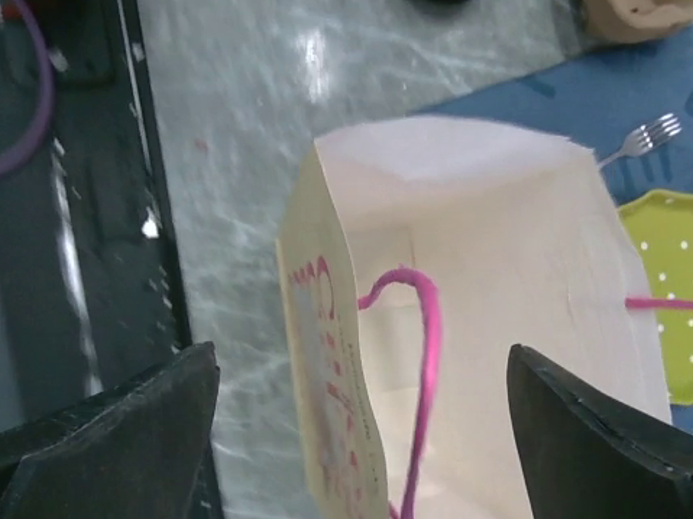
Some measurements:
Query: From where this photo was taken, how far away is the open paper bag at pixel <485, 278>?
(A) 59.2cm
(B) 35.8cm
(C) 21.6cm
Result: (B) 35.8cm
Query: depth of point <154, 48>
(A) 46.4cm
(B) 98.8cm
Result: (A) 46.4cm
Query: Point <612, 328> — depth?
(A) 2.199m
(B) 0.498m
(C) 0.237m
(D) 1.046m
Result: (C) 0.237m
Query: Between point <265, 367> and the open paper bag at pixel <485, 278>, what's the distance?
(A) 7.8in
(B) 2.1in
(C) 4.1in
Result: (A) 7.8in
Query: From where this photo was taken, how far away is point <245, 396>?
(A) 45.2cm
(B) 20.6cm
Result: (A) 45.2cm
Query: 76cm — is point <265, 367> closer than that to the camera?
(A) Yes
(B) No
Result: (A) Yes
